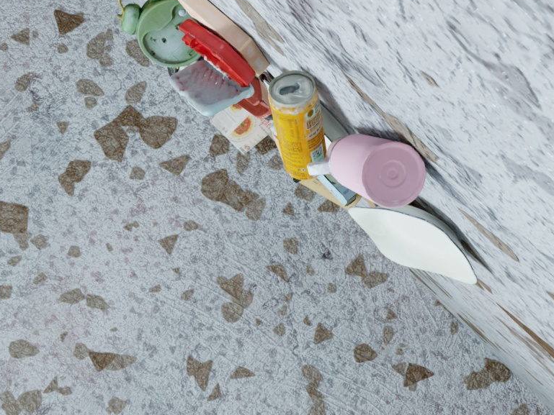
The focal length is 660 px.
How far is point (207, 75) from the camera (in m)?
0.904
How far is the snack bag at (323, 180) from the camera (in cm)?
112.6
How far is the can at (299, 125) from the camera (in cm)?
80.3
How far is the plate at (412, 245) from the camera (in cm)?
90.6
